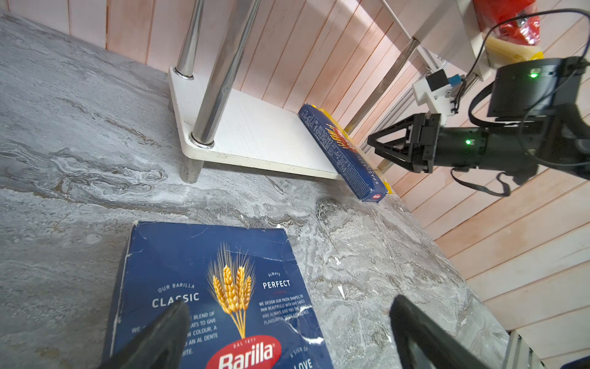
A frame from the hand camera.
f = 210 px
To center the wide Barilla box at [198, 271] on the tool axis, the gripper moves 6.6 cm left and 3.2 cm down.
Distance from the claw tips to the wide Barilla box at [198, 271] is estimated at 9.1 cm.
